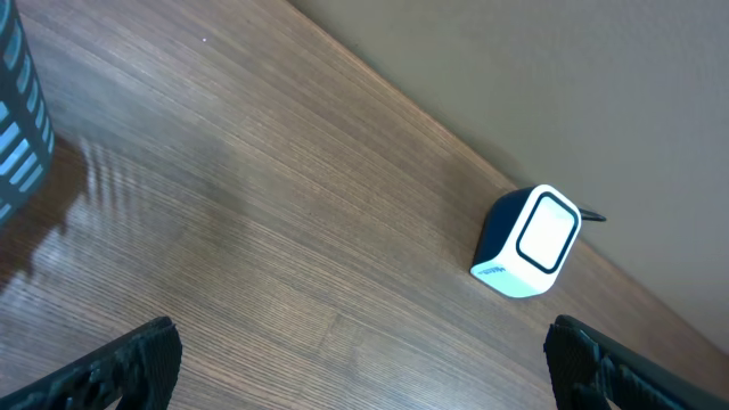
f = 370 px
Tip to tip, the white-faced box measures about 0.142m.
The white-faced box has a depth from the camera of 0.426m.
